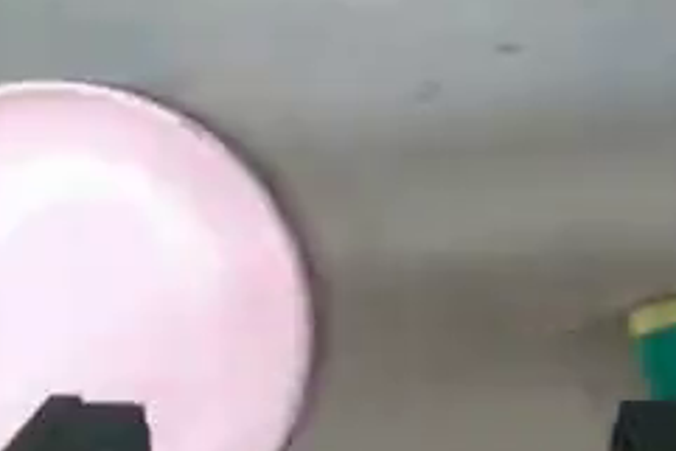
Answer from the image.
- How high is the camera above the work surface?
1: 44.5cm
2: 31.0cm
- 1
